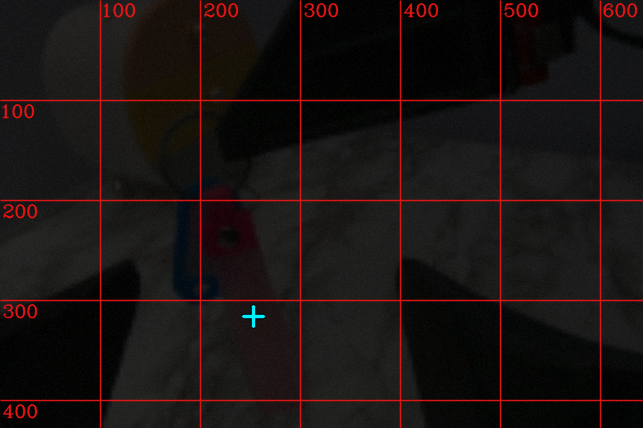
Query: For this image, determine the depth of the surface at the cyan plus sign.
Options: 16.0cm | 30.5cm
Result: 16.0cm
